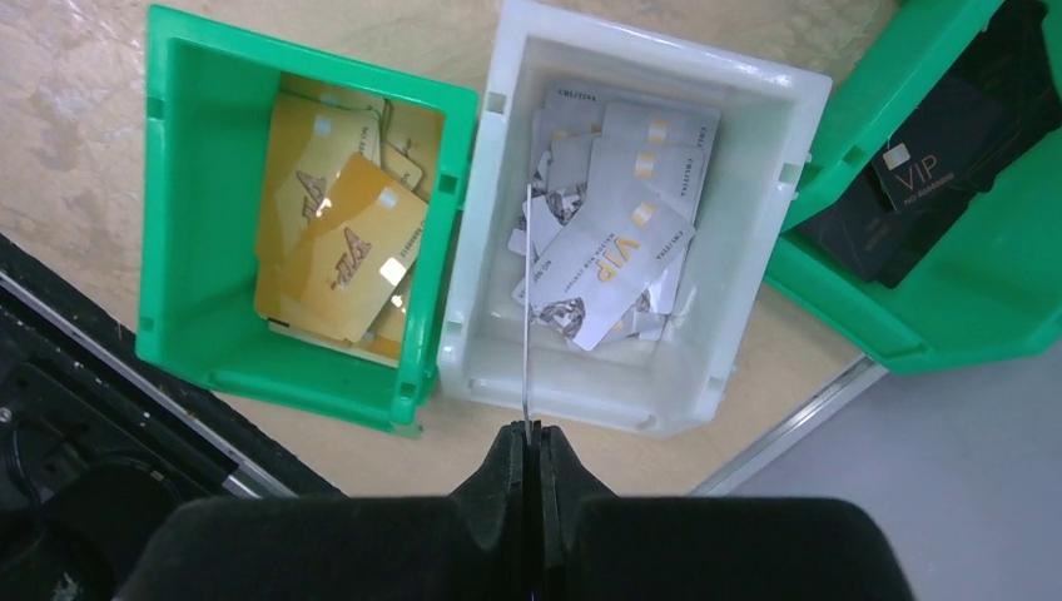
Is the breadth of the silvery card at x=625, y=237 smaller than 0.9 inches?
Options: No | Yes
No
How far apart are the green bin at x=208, y=112 and the silvery card at x=625, y=237 in real space, point to point?
Options: 7.6 inches | 4.7 inches
7.6 inches
Set the gripper width for the green bin at x=208, y=112: how wide is it?
Options: 9.3 inches | 4.8 inches | 18.0 inches
4.8 inches
the depth at the white bin at x=643, y=387?
Options: 22.6 inches | 16.1 inches | 31.8 inches | 11.5 inches
11.5 inches
Which one is less deep in the scene, the green bin at x=208, y=112 or the silvery card at x=625, y=237?
Options: the green bin | the silvery card
the green bin
Please estimate the real-world length of the silvery card at x=625, y=237, taking its longest visible dimension.
Options: 1.5 inches | 3.4 inches
3.4 inches
